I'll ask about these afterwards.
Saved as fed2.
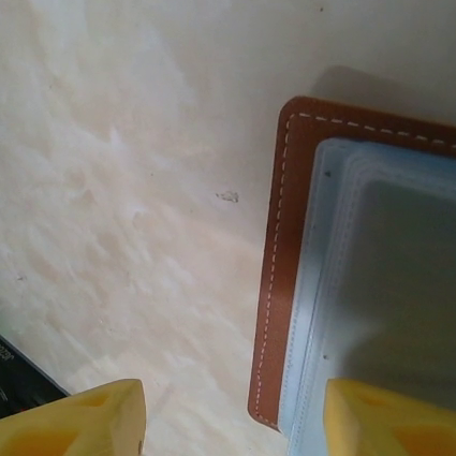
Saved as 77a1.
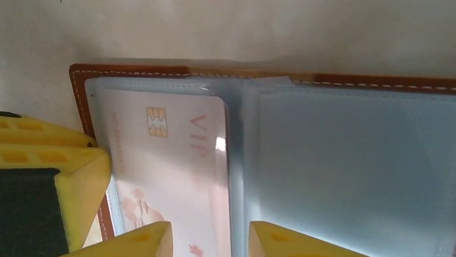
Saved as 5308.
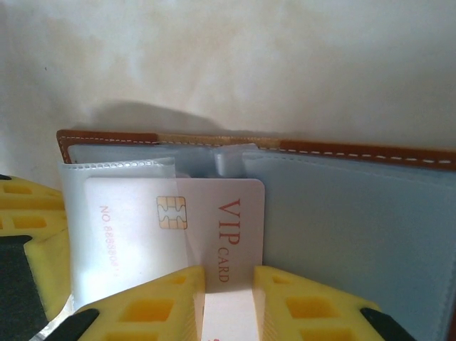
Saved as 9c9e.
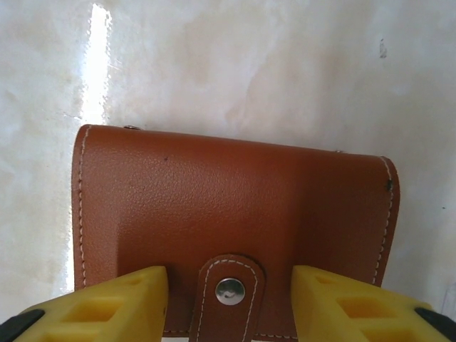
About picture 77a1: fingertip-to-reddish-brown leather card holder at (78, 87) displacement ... Left by 6 cm, up by 3 cm, forward by 6 cm.
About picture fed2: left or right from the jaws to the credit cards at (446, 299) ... Right.
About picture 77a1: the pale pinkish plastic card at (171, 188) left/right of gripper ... Left.
